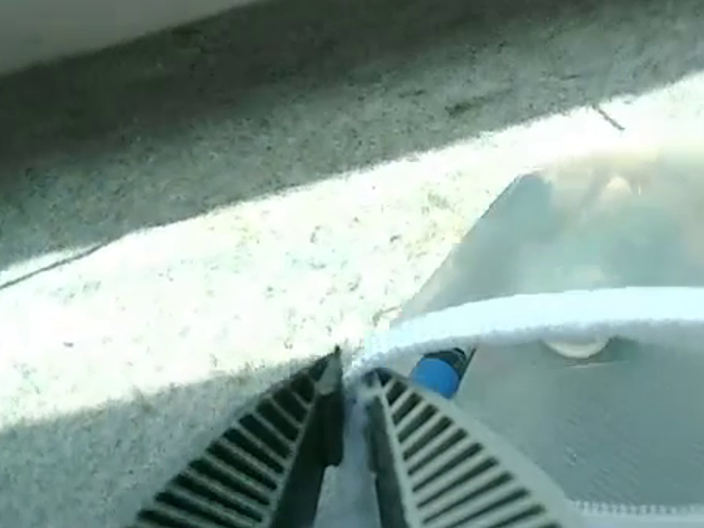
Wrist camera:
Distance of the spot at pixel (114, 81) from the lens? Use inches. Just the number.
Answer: 16.9
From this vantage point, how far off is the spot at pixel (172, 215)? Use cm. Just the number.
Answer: 35.1
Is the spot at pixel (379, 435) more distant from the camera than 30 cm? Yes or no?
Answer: no
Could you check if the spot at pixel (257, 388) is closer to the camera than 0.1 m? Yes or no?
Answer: no
